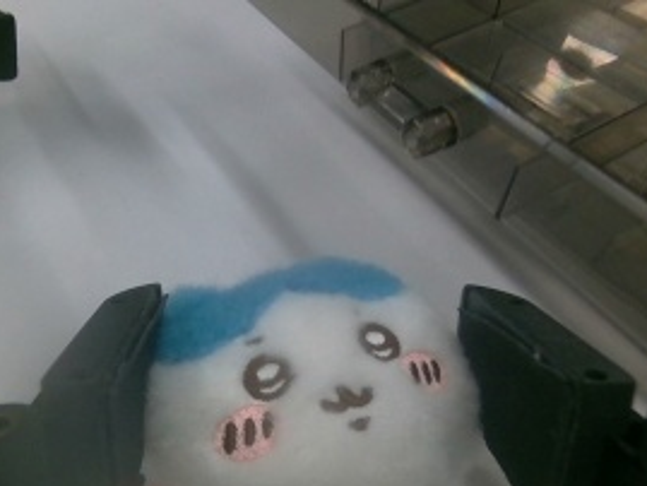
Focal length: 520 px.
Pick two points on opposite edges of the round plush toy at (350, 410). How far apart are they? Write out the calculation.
Physical size: about 5.0 cm
Opposite edges: (147, 410), (477, 410)
Size in pixels = 477 - 147 = 330 px
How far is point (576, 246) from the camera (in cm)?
10.9
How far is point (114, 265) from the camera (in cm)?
21.4
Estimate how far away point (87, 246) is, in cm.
22.1
